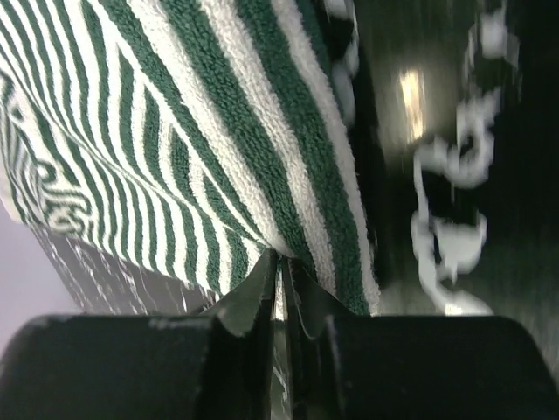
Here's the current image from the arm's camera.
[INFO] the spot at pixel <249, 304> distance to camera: 9 centimeters
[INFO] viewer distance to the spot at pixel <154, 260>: 23 centimeters
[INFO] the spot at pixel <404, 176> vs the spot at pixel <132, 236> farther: The spot at pixel <132, 236>
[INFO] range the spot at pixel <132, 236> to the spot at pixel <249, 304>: 18 centimeters
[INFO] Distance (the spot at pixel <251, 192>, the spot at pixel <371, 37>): 7 centimeters
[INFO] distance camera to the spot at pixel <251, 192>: 14 centimeters
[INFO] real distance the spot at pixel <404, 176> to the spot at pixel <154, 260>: 18 centimeters
